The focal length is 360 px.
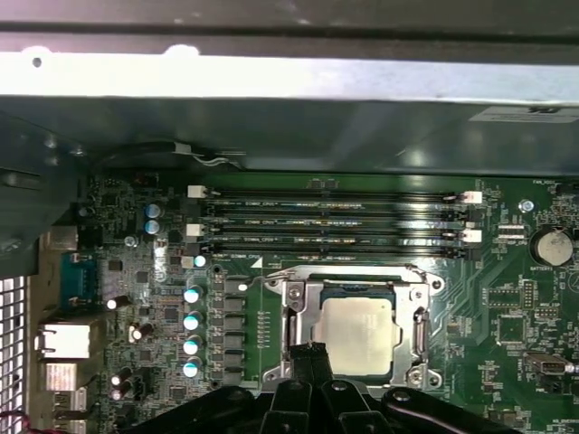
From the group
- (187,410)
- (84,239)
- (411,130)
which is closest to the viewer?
(187,410)

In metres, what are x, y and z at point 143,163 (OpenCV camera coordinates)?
(-0.077, -0.031, 0.190)

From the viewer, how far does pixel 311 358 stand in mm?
141

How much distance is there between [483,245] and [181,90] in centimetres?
20.2

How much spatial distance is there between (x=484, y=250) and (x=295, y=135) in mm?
141

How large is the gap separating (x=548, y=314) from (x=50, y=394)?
280 mm

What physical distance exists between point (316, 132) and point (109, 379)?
0.598 ft

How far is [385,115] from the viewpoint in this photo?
104 millimetres

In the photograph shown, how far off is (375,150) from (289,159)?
0.05 metres

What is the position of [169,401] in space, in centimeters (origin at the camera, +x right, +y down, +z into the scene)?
(-6.8, 10.5, 20.6)

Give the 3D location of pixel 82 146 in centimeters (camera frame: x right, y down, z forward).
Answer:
(-8.5, -3.0, 14.7)

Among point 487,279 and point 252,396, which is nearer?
point 252,396

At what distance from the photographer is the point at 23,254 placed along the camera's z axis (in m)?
0.17

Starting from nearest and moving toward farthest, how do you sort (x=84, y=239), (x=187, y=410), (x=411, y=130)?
(x=187, y=410) → (x=411, y=130) → (x=84, y=239)

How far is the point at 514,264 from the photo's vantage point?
20.7 centimetres

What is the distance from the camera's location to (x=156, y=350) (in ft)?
0.67

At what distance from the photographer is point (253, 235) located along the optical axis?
8.06 inches

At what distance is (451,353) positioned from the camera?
0.21 meters

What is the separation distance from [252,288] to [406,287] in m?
0.09

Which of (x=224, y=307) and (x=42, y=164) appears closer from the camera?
(x=42, y=164)

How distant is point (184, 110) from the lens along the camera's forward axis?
0.11m

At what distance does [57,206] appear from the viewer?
152 mm

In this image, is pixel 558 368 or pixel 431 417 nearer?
pixel 431 417
